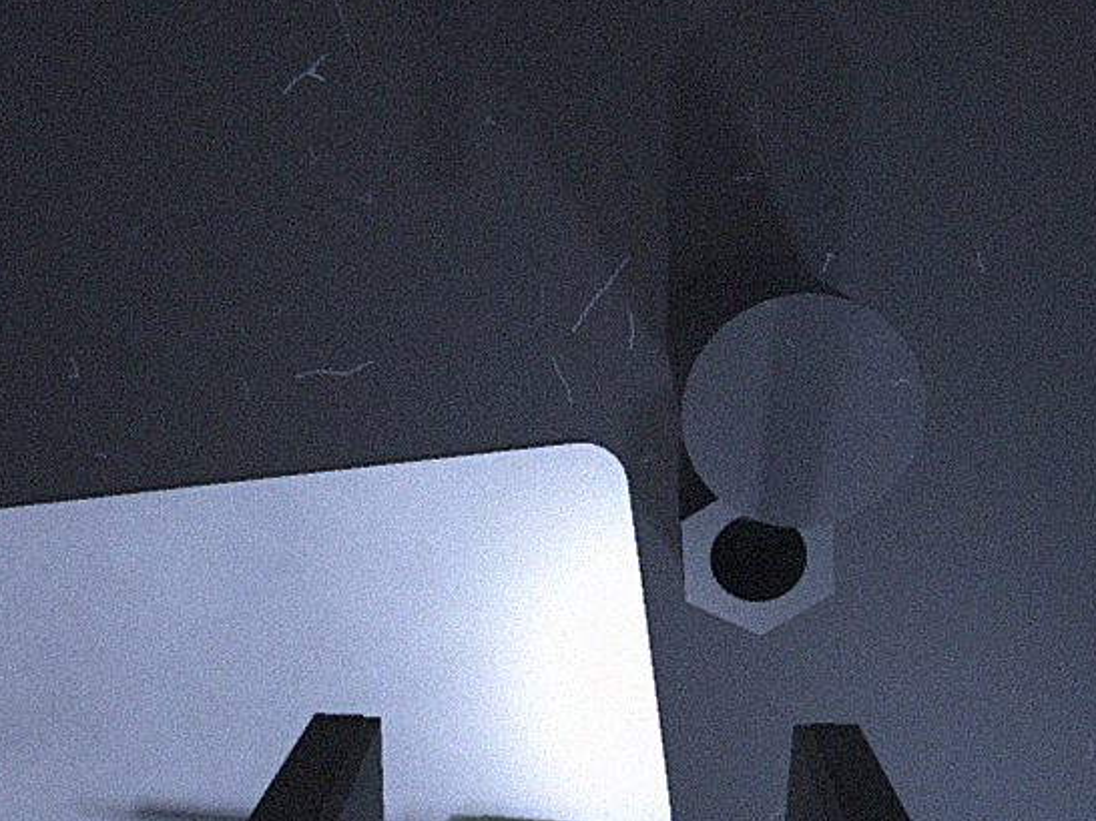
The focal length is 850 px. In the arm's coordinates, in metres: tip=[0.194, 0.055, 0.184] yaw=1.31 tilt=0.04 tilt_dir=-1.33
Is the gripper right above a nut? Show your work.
Nut: pixel (749, 585)
Where the gripper would land: (608, 491)
Error right in the picture ≈ 0.033 m
Error up in the picture ≈ -0.018 m
Picture right, in the arm's axes = (cos(yaw), sin(yaw)) = (cos(1.31), sin(1.31)) = (0.258, 0.966)
Picture up, in the arm's axes = (-sin(yaw), cos(yaw)) = (-0.966, 0.258)
Move = error right × picture right + error up × picture up = 0.033 × (0.258, 0.966) + (-0.018) × (-0.966, 0.258) = (0.026, 0.027) m
New position = tip + move = (0.194, 0.055) + (0.026, 0.027) = (0.220, 0.082) m
Length of the move = √(0.026² + 0.027²) = 0.037 m
Lined up (within 0.02 m)? 0.037 ≥ 0.02, so no
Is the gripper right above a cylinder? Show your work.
Cylinder: pixel (791, 392)
Where the gripper would land: (608, 491)
Error right in the picture ≈ 0.027 m
Error up in the picture ≈ 0.040 m
Picture right, in the arm's axes = (cos(yaw), sin(yaw)) = (cos(1.31), sin(1.31)) = (0.258, 0.966)
Picture up, in the arm's axes = (-sin(yaw), cos(yaw)) = (-0.966, 0.258)
Move = error right × picture right + error up × picture up = 0.027 × (0.258, 0.966) + 0.040 × (-0.966, 0.258) = (-0.032, 0.036) m
New position = tip + move = (0.194, 0.055) + (-0.032, 0.036) = (0.162, 0.091) m
Length of the move = √((-0.032)² + 0.036²) = 0.048 m
Lined up (within 0.02 m)? 0.048 ≥ 0.02, so no
